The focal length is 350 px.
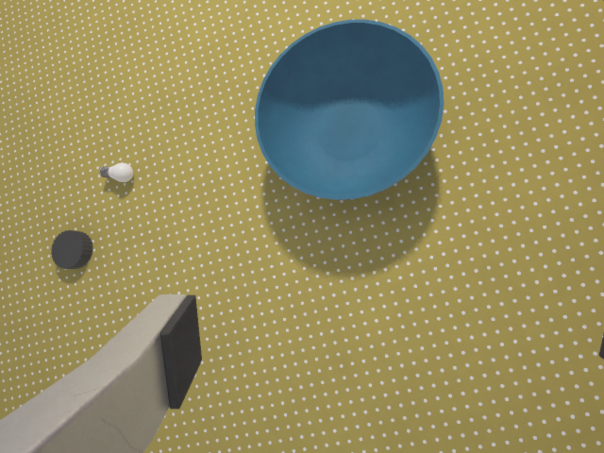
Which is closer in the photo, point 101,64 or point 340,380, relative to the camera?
point 340,380

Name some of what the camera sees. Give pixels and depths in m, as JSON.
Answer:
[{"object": "bulb", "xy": [117, 172], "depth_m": 0.367}, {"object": "bowl", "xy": [349, 109], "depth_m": 0.333}, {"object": "cap", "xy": [72, 249], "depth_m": 0.375}]

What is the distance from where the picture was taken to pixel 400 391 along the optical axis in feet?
0.969

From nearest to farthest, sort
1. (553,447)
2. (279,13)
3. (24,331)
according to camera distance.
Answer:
(553,447)
(279,13)
(24,331)

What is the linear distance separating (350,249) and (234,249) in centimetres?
11.3

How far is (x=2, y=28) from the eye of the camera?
18.21 inches

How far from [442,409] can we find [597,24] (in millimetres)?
345

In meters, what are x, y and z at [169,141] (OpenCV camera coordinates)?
(-0.143, -0.092, 0.380)

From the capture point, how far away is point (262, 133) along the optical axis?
30.6 cm

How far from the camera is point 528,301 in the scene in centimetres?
28.2

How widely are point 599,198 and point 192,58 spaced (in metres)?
0.406

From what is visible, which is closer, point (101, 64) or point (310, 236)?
point (310, 236)

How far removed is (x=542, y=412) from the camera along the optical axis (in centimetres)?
27.0

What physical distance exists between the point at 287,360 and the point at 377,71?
10.79 inches

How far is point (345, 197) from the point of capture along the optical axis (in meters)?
0.276

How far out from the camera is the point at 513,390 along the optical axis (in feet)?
0.907

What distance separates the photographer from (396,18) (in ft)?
1.107

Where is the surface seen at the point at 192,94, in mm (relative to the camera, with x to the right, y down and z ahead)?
(-119, -142, 381)
